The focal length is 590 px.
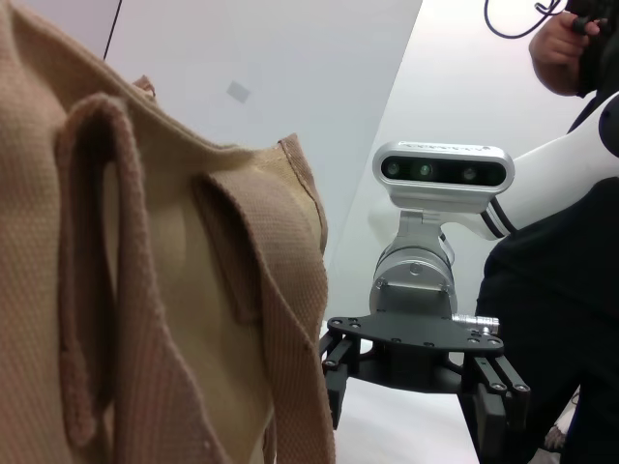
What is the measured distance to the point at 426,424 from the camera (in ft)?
1.848

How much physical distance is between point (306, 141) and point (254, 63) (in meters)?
0.126

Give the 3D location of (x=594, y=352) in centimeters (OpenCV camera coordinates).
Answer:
(43.4, 17.5, 88.6)

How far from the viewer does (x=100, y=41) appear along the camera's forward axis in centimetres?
79.6

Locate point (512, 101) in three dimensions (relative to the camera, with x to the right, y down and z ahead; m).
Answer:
(0.643, -0.413, 1.827)

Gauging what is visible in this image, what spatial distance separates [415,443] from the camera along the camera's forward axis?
0.515 m

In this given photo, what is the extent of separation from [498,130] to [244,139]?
4.169 feet

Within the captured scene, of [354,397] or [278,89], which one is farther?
[278,89]

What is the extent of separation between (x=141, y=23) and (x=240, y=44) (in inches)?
5.41

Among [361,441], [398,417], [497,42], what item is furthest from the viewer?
[497,42]

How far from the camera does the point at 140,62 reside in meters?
0.811

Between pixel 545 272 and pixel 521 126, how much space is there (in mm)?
1038

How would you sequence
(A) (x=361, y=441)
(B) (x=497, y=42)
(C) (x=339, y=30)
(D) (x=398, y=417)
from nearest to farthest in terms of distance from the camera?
(A) (x=361, y=441)
(D) (x=398, y=417)
(C) (x=339, y=30)
(B) (x=497, y=42)

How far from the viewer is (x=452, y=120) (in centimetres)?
186.8

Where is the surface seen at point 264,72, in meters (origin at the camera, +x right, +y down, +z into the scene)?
(-0.052, -0.220, 0.801)

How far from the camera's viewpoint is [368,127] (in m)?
0.801

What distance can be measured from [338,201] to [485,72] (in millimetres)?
1217

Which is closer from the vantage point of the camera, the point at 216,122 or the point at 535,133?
the point at 216,122

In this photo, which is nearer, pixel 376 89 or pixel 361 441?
pixel 361 441

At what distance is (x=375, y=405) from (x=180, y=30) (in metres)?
0.553

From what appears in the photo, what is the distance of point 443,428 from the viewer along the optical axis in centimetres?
56.9

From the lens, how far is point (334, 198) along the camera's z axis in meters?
0.812

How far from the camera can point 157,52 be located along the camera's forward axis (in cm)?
80.8
